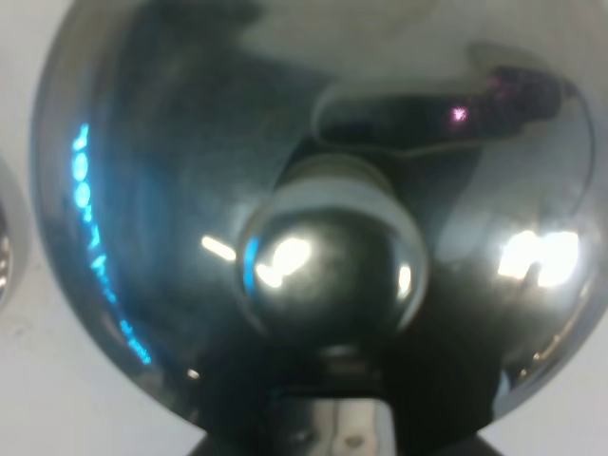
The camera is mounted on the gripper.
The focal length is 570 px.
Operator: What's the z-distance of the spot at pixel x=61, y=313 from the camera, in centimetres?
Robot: 24.0
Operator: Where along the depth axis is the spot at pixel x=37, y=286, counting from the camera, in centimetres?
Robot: 23.8
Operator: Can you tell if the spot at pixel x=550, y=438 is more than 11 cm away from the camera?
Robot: yep
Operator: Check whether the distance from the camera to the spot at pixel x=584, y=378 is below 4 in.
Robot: nope
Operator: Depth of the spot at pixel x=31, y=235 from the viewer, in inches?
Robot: 9.2
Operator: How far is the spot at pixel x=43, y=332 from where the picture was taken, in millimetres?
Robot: 243
